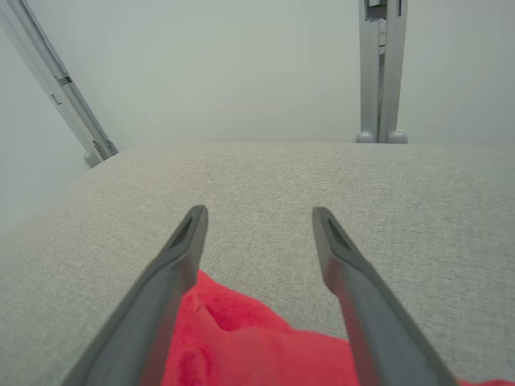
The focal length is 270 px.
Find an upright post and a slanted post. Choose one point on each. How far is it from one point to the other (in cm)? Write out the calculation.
Upright post: at (382, 69), depth ~ 52.8 cm
Slanted post: at (62, 91), depth ~ 86.6 cm
Gap across the image ~ 89.8 cm
Depth gap = 86.6 - 52.8 = 33.8 cm
Straight-line distance = sqrt(gap across the image**2 + depth gap**2) = sqrt(89.8**2 + 33.8**2) = 96.0 cm
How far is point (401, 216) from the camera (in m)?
0.227
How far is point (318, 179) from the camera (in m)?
0.298
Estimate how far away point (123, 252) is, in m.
0.285
